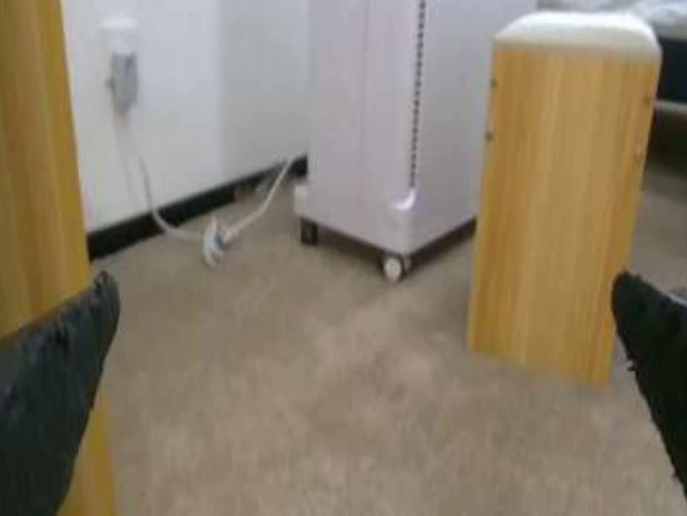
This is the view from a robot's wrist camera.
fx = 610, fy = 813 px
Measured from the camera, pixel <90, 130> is 4.2 ft away.
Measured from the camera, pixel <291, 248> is 4.6 ft away.
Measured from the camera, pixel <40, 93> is 1.6 ft away.
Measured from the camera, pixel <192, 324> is 3.6 ft away.
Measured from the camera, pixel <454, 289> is 4.0 ft away.
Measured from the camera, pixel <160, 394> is 3.0 ft away.
